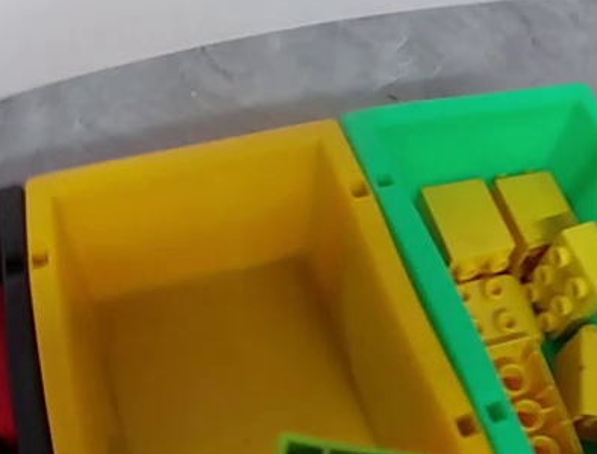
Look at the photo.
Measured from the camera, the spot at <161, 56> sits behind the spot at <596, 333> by 12.2 cm.
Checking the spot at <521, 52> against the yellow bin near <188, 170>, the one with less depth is the yellow bin near <188, 170>.
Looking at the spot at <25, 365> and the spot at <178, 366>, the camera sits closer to the spot at <25, 365>.
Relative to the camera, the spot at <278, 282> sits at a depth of 28.3 cm.
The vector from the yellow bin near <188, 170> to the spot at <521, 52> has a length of 26.7 cm.
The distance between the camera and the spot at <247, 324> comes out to 27.2 cm.
